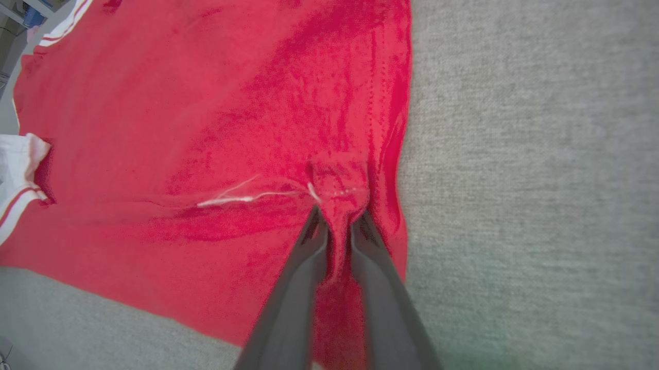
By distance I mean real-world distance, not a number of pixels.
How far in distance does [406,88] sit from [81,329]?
0.855 ft

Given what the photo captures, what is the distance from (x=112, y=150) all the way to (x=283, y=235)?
15.0cm

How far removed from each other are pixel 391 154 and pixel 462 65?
4.4 cm

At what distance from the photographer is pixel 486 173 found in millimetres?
86

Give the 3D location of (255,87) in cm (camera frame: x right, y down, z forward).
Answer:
(-3.6, -4.8, 12.4)

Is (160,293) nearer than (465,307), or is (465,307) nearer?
(465,307)

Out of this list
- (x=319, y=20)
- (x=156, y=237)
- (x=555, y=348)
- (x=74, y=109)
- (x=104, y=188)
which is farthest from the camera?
(x=74, y=109)

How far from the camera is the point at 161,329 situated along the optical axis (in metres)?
0.136

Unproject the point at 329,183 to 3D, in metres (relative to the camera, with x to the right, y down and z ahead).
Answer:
(0.000, 0.000, 0.099)

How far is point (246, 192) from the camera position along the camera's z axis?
117 mm

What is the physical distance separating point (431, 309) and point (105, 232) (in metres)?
0.195

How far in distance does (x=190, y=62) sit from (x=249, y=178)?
87mm

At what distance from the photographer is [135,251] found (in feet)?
0.479

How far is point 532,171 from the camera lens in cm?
8.2

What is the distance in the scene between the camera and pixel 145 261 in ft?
0.462

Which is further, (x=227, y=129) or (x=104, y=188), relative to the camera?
(x=104, y=188)

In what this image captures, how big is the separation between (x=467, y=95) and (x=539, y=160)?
0.033 metres

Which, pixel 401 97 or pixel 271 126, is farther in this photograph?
pixel 271 126

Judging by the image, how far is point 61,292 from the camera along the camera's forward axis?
182 mm

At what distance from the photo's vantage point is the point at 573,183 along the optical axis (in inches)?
3.03

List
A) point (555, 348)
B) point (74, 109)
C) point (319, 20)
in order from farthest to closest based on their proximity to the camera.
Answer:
point (74, 109)
point (319, 20)
point (555, 348)

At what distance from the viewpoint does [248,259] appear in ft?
0.378

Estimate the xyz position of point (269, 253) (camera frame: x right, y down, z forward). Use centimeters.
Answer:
(-2.6, 3.1, 11.1)
